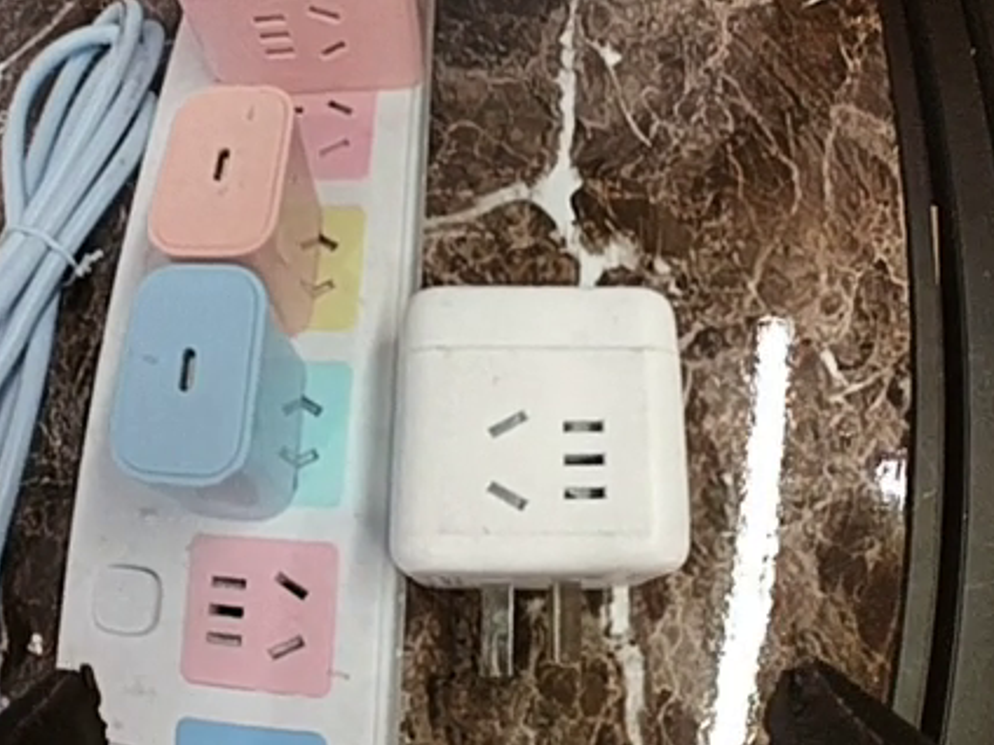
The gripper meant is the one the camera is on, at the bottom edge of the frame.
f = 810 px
- Depth reading at the white cube socket?
- 0.15 meters from the camera.
- Depth reading at the long white power strip?
- 0.17 meters from the camera.
- Left or right: which way must the jaws travel to line up with the white cube socket?
- Going by the photo, right.
- Gripper pointing at the long white power strip with under 0.049 meters of offset from its axis?
- No
